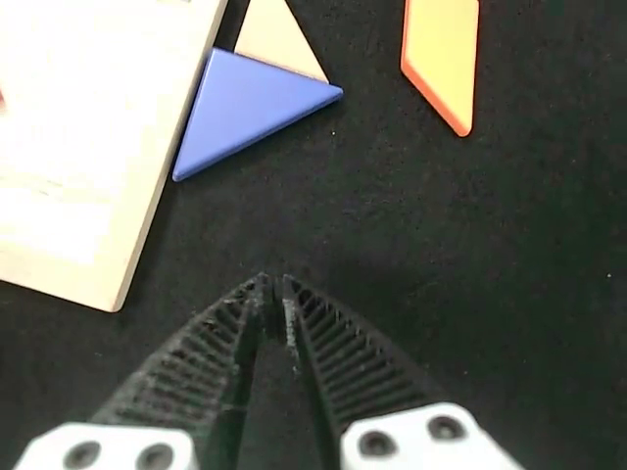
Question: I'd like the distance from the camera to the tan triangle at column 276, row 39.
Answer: about 15.6 cm

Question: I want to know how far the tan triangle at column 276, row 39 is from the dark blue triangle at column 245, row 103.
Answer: about 2.5 cm

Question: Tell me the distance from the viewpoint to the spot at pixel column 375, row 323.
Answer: about 16.1 cm

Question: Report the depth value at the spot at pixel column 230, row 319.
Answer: about 10.9 cm

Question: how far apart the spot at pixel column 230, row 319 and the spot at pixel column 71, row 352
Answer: about 8.0 cm

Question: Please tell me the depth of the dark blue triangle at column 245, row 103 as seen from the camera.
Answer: about 15.3 cm

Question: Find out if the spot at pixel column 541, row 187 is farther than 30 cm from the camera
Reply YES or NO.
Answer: NO

